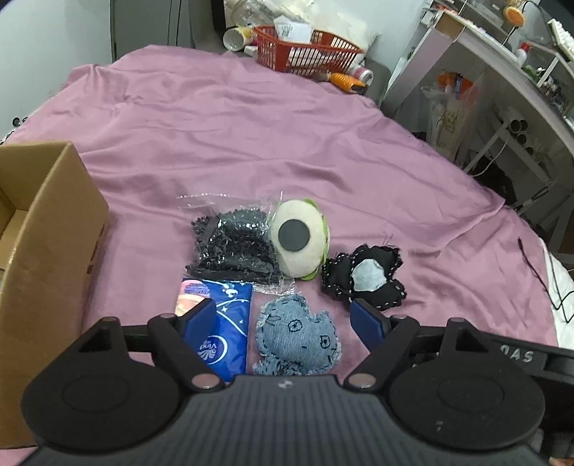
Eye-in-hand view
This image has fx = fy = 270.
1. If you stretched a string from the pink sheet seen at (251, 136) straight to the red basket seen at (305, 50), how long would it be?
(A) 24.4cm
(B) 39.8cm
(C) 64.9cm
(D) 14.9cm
A
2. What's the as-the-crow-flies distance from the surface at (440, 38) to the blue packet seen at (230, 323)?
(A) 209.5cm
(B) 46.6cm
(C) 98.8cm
B
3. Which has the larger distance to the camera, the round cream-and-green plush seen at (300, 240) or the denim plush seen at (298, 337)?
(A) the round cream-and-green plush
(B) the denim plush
A
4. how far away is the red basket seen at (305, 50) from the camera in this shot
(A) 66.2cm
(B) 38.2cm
B
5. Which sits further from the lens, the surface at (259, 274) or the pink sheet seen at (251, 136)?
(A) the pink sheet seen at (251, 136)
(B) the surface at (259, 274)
A
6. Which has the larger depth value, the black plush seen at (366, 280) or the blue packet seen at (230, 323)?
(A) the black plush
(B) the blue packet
A
